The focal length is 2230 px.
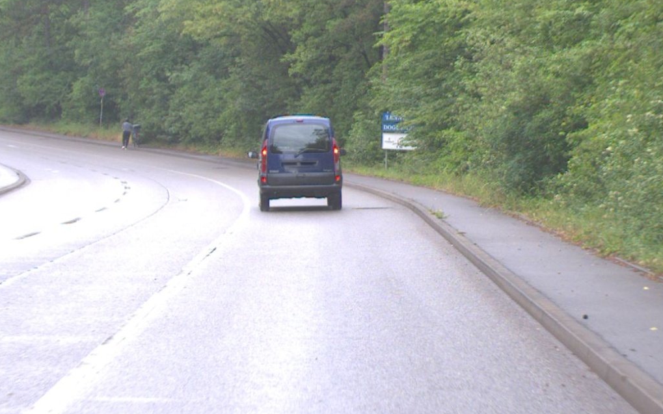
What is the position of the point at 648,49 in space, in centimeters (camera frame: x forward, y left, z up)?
(3446, -491, 243)

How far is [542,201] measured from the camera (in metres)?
38.3

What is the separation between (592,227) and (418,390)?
17.5m

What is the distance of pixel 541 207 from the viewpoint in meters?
37.4

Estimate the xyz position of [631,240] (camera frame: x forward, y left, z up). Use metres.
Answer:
(25.40, -3.42, -0.38)

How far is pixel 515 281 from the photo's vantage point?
2207 centimetres

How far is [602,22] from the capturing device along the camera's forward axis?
38458 millimetres

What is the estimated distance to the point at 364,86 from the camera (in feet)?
259

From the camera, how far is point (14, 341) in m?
16.2

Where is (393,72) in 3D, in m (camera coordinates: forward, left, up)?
(67.50, -1.87, 4.06)

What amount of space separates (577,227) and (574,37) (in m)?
13.0

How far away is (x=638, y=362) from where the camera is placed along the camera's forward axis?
13560mm

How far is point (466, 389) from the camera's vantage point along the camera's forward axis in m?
13.2

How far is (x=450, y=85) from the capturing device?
63.4m

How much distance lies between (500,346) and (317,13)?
210 feet

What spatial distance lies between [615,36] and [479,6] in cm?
1645

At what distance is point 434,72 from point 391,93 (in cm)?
870
